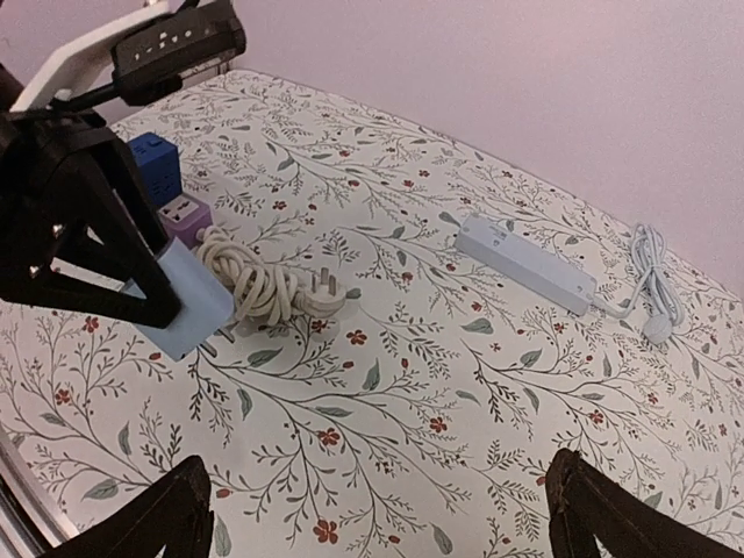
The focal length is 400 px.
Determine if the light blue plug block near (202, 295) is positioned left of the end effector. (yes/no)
Yes

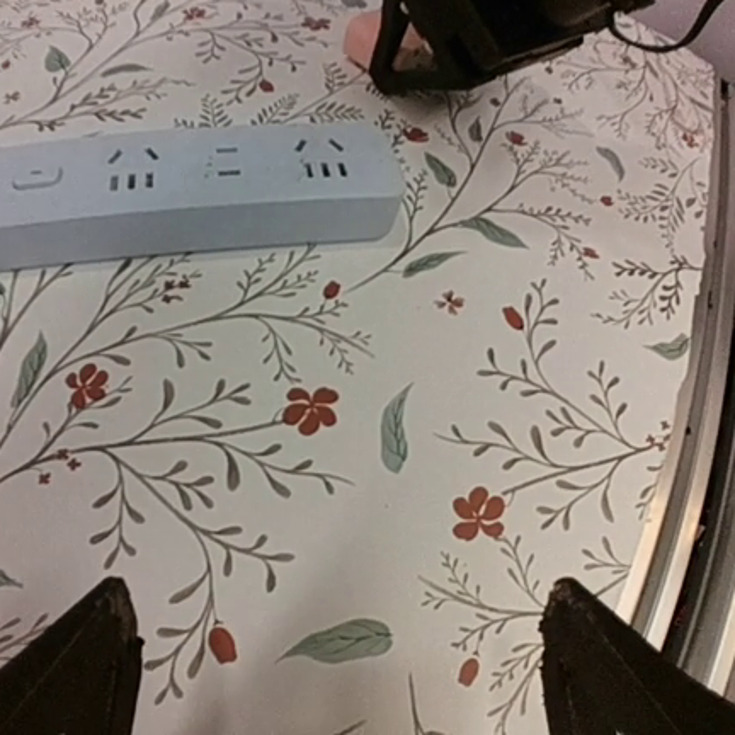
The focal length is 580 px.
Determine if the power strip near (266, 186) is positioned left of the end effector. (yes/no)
Yes

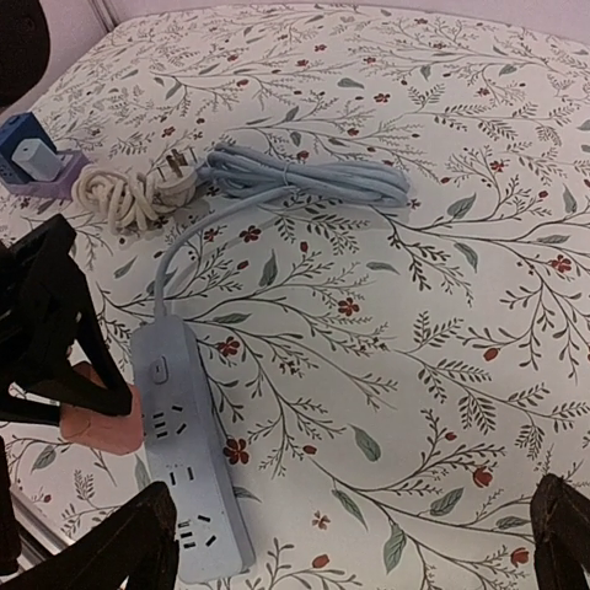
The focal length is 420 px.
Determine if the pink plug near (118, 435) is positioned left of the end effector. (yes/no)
Yes

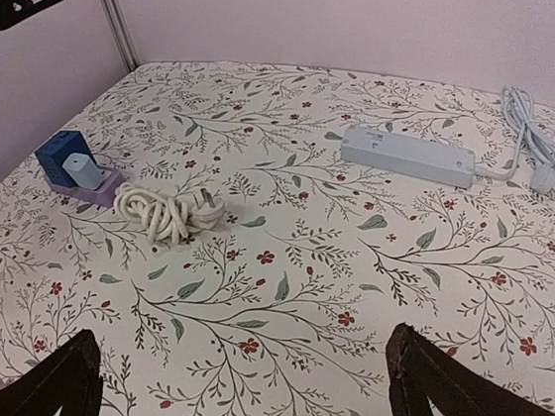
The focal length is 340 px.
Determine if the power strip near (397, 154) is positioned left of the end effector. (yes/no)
No

